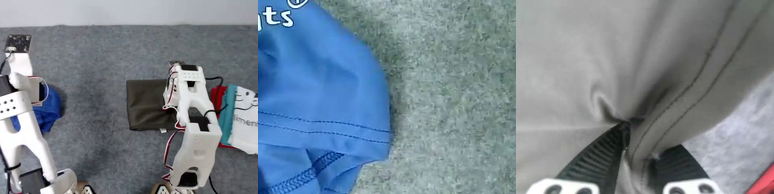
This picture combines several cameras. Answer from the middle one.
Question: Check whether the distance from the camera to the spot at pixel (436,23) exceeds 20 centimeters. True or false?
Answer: true

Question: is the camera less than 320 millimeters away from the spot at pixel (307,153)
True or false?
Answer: true

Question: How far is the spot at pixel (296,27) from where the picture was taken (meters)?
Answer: approx. 0.232 meters

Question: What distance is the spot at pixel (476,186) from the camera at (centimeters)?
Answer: approx. 26.4 centimeters

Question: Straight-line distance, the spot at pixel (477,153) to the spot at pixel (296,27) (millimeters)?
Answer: approx. 138 millimeters

